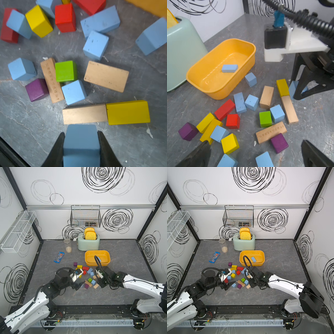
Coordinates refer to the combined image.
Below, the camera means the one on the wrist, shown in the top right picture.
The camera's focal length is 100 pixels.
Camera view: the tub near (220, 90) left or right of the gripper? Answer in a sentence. It's left for the tub near (220, 90).
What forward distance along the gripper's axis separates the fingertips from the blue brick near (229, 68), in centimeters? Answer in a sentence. It's 31.3cm.
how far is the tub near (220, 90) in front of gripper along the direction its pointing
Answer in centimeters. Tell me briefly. About 18.6cm, forward only.
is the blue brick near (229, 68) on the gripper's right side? no
